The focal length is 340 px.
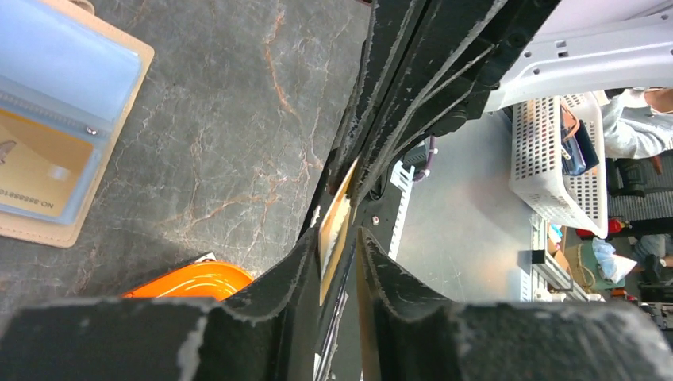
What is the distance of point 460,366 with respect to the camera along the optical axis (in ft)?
0.098

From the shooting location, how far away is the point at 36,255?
0.674ft

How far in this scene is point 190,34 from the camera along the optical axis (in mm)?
299

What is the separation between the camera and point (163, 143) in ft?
0.877

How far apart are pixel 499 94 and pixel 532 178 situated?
36.8cm

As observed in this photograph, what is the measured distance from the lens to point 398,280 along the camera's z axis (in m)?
0.088

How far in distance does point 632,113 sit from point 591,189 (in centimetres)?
92.2

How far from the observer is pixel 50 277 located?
8.19 inches

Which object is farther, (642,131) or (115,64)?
(642,131)

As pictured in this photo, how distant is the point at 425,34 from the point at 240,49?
280 millimetres

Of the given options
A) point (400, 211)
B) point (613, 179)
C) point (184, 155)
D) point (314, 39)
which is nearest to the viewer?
point (184, 155)

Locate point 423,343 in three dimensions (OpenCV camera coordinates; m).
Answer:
(0.009, 0.016, 0.037)

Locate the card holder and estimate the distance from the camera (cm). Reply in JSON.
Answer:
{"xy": [48, 143], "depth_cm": 21.3}

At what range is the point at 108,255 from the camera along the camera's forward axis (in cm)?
22.9

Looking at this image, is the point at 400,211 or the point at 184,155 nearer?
the point at 184,155

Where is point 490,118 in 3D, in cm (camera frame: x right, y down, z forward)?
(29.7, -14.6, 68.3)

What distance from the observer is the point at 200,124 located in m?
0.290

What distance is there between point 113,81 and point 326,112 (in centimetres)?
20.9
